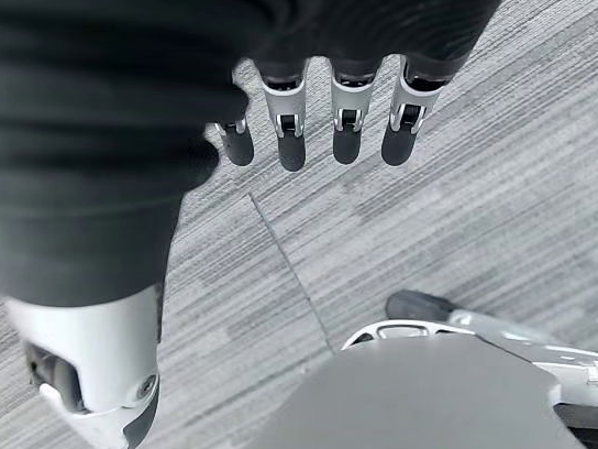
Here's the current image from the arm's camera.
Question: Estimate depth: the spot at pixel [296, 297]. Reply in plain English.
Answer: The camera is separated from the spot at pixel [296, 297] by 0.636 m.

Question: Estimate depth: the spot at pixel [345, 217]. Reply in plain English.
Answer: The camera is separated from the spot at pixel [345, 217] by 0.625 m.

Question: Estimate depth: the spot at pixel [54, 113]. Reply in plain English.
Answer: The camera is separated from the spot at pixel [54, 113] by 0.038 m.

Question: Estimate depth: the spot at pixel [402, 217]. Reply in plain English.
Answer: The camera is separated from the spot at pixel [402, 217] by 0.598 m.

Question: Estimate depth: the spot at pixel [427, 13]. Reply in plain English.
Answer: The camera is separated from the spot at pixel [427, 13] by 0.079 m.

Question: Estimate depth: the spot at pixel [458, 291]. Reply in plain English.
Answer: The camera is separated from the spot at pixel [458, 291] by 0.561 m.

